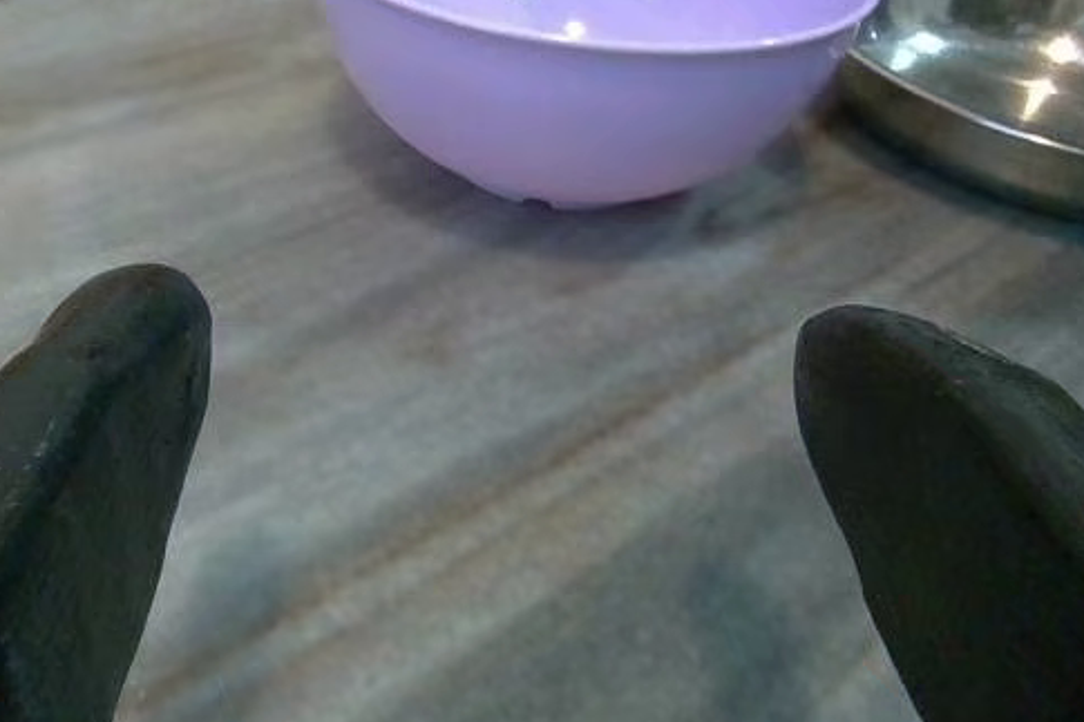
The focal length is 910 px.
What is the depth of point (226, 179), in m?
0.239
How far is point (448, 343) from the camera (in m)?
0.192
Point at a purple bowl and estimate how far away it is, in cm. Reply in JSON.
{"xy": [593, 19], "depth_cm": 27.9}
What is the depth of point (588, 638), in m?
0.140
